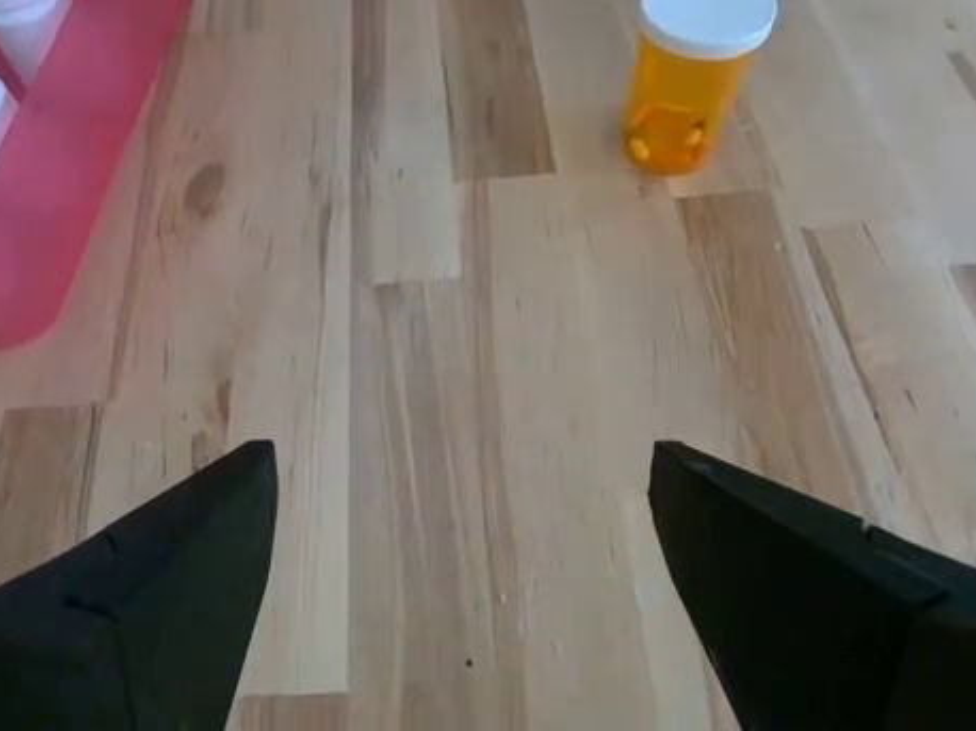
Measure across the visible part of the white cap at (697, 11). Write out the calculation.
Real size ≈ 4.6 cm
Edges: (642, 11), (776, 11)
Size in the image = 776 - 642 = 134 px
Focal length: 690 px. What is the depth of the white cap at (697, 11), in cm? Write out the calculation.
Depth = focal length · real size / size in the image = 690 · 4.6 / 134 = 23.7 cm
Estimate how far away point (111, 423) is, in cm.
25.5
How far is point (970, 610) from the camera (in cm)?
5.7
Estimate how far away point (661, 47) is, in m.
0.241
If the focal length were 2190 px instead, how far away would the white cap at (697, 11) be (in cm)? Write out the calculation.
Depth = focal length · real size / size in the image = 2190 · 4.6 / 134 = 75.2 cm
